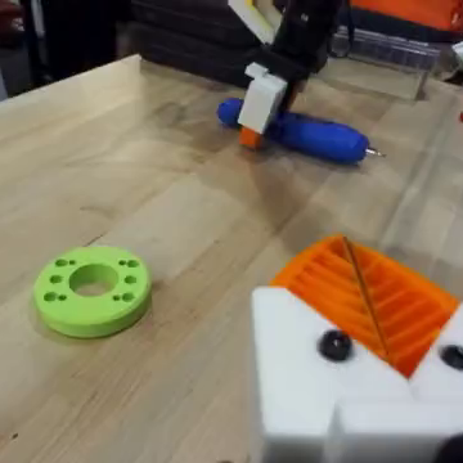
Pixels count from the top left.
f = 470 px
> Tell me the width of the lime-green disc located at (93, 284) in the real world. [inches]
Approximately 3.4 inches
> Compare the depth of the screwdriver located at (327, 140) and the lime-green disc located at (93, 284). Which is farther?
The screwdriver
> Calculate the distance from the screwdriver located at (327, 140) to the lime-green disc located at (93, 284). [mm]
Approximately 338 millimeters
